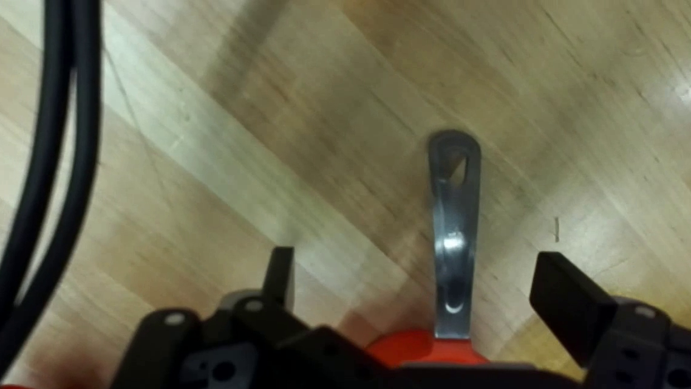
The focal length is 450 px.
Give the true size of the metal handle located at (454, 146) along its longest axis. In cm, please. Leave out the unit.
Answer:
7.7
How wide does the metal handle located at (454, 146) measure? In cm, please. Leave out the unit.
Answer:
1.5
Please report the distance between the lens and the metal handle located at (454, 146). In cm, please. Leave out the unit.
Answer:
16.7
